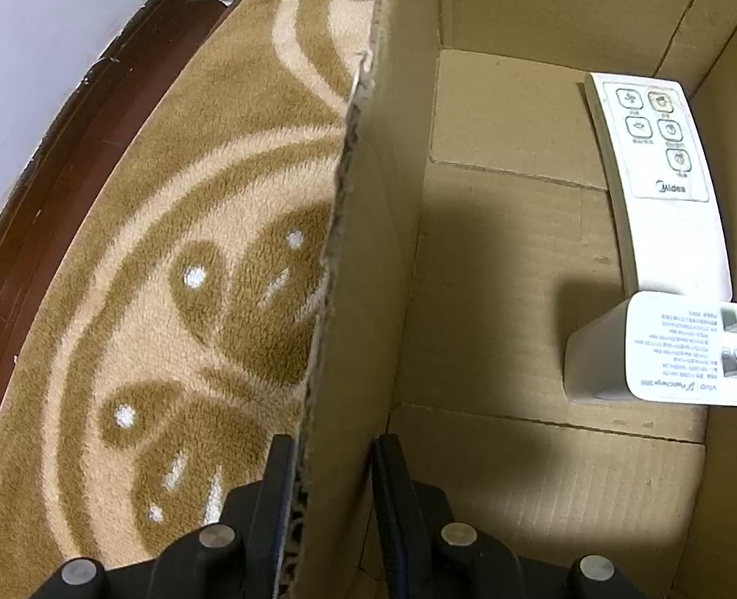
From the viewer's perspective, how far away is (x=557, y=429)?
0.15 metres

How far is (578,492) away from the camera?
0.14m

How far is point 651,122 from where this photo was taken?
0.509 ft

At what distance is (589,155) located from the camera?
0.17 m

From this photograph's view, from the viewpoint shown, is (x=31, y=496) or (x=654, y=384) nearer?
(x=654, y=384)

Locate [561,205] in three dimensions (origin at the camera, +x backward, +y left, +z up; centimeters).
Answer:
(-16.9, -7.8, 3.8)

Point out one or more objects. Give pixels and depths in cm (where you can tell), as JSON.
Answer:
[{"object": "white charger plug", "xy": [671, 353], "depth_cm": 9.8}, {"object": "white Midea remote", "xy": [664, 183], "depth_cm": 15.1}, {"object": "open cardboard box", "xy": [362, 264]}, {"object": "brown patterned rug", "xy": [207, 264], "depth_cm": 20.3}]

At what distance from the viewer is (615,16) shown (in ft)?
0.46

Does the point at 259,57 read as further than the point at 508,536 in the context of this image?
Yes

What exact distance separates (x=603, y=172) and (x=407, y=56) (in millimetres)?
112

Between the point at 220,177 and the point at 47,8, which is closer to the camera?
the point at 220,177

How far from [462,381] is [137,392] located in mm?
146

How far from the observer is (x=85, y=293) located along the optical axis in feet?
0.70

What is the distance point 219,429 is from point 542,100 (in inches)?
7.99

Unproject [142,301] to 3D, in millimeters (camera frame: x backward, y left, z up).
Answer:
(-204, 110, 0)

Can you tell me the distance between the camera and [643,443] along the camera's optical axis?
0.14 m

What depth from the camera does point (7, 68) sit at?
22.34 inches

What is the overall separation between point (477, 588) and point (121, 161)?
27.5 cm
